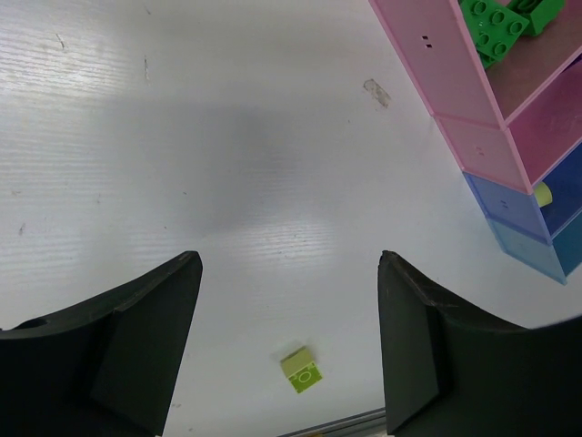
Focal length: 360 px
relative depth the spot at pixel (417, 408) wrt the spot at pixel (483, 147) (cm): -21
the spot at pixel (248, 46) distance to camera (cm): 24
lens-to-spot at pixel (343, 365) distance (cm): 41
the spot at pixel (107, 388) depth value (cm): 8
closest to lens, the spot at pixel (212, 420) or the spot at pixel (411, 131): spot at pixel (411, 131)
